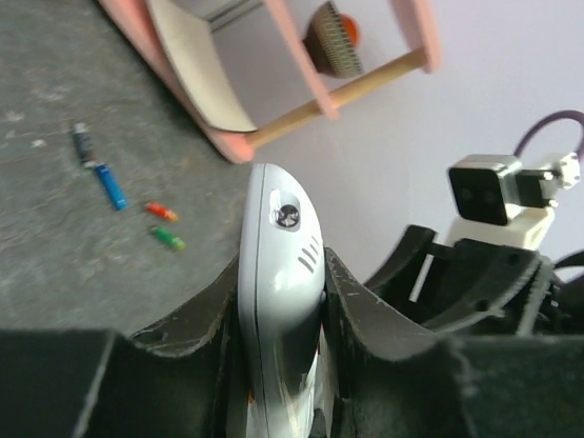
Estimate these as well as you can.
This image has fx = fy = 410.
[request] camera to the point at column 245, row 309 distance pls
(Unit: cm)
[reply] 8.6
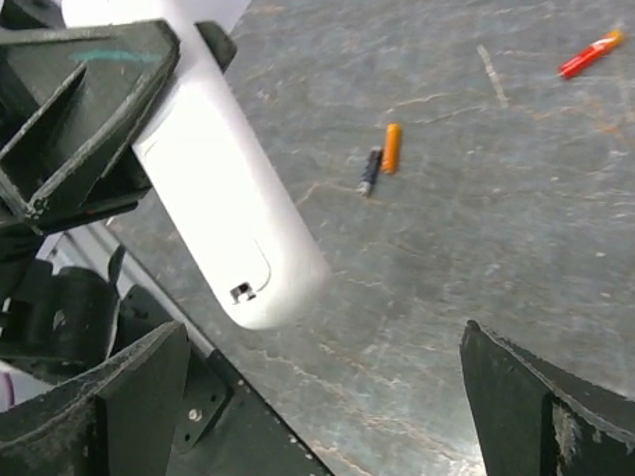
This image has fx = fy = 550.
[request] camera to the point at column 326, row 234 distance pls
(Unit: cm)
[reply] 46.1
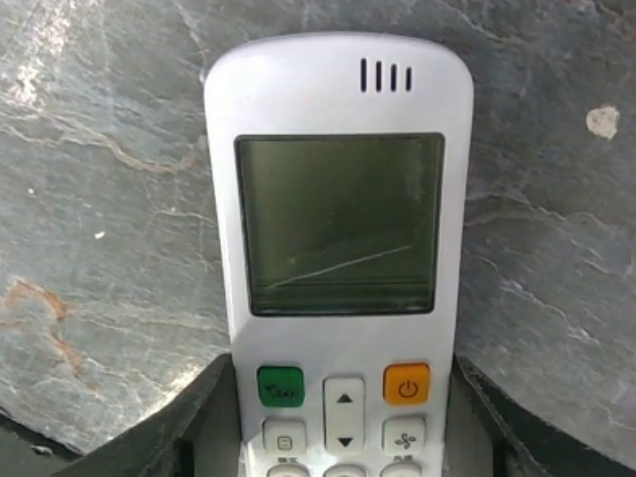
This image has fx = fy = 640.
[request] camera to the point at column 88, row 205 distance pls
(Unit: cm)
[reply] 14.2
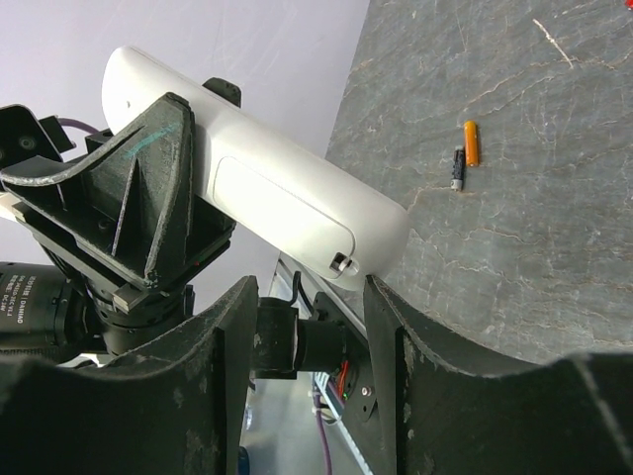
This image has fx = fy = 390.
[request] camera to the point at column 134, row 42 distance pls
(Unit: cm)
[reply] 56.9
